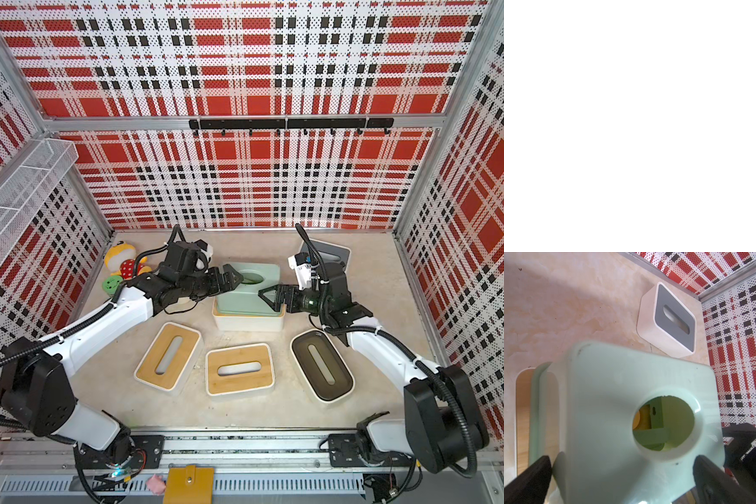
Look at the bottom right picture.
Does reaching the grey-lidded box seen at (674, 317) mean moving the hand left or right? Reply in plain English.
Right, judging by the image.

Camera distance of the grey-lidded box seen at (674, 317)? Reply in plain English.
Approximately 38.7 centimetres.

